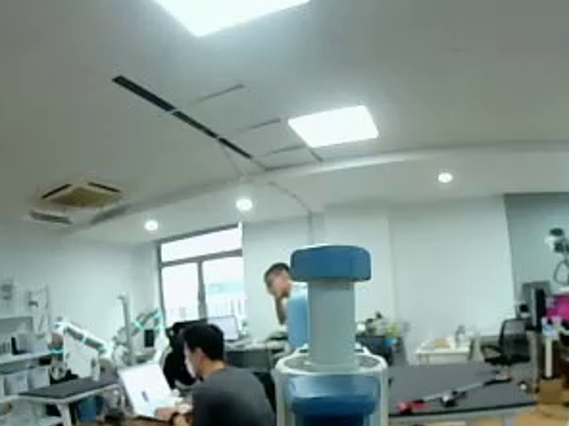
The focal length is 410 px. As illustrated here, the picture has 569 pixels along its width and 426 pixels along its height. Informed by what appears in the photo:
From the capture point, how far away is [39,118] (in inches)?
93.44

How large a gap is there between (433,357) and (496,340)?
65.14 inches

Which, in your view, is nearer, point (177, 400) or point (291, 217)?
point (177, 400)

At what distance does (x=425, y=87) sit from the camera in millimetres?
2629

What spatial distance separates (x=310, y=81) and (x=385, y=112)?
0.745 metres

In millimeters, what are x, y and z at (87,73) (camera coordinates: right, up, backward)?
(-1126, 873, -2086)

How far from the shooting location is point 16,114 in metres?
2.237

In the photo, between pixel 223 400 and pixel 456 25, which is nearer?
pixel 223 400

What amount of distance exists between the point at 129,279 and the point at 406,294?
4121mm

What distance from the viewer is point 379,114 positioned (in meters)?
3.068

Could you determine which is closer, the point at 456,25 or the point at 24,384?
the point at 456,25

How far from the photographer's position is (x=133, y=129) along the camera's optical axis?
2.887 metres

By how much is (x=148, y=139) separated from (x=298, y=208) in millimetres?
2682

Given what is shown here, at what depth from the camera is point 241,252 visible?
5.792 meters

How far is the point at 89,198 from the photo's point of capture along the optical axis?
412.4cm

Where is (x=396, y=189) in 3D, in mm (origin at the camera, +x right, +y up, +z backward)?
(1321, 319, -4777)

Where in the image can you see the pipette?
(333,423)

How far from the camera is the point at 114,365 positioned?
2.520 meters
